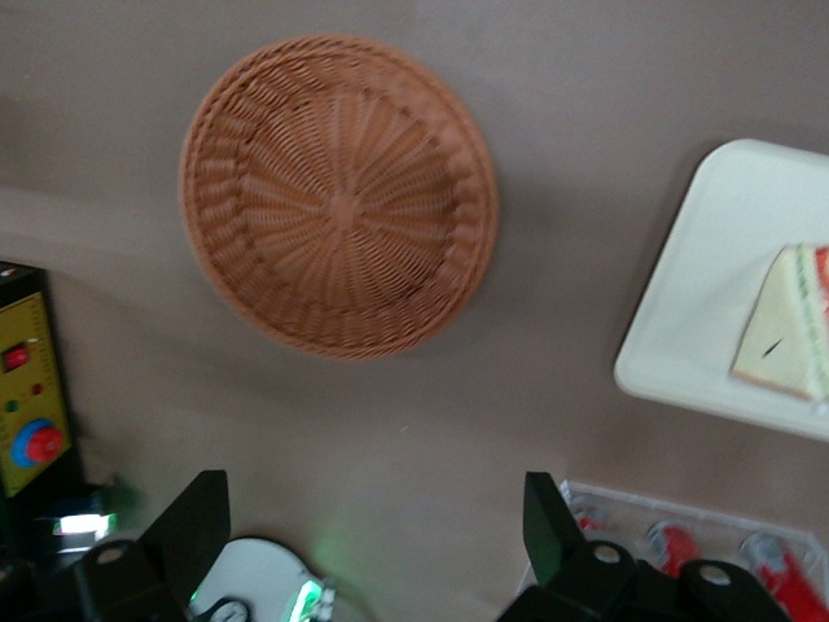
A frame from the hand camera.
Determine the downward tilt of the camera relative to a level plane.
65 deg.
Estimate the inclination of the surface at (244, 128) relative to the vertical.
34 deg.
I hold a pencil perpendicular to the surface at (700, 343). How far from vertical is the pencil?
0 deg.
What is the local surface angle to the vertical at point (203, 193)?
26 deg.
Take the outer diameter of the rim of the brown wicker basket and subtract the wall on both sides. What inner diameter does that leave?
27.6 cm.
